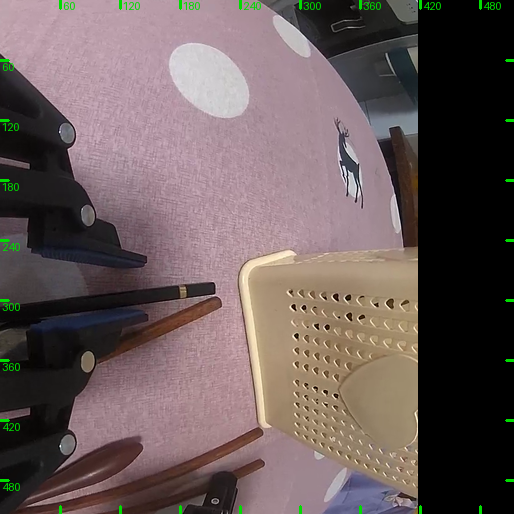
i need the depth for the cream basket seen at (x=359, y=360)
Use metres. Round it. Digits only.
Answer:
0.11
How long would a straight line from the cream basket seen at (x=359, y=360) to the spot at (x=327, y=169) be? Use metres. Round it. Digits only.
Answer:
0.21
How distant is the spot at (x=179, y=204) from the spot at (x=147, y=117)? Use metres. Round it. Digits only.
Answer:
0.06
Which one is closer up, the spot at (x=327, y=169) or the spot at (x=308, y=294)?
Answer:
spot at (x=308, y=294)
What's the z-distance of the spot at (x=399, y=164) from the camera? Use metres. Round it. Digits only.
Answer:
0.58
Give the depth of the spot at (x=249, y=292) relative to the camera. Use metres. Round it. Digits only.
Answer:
0.17
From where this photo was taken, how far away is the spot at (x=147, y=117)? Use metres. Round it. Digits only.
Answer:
0.14
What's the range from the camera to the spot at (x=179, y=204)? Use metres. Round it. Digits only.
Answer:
0.15
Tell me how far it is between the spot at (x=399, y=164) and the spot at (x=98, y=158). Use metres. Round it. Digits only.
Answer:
0.76
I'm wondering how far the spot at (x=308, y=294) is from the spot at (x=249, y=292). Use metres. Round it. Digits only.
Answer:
0.05
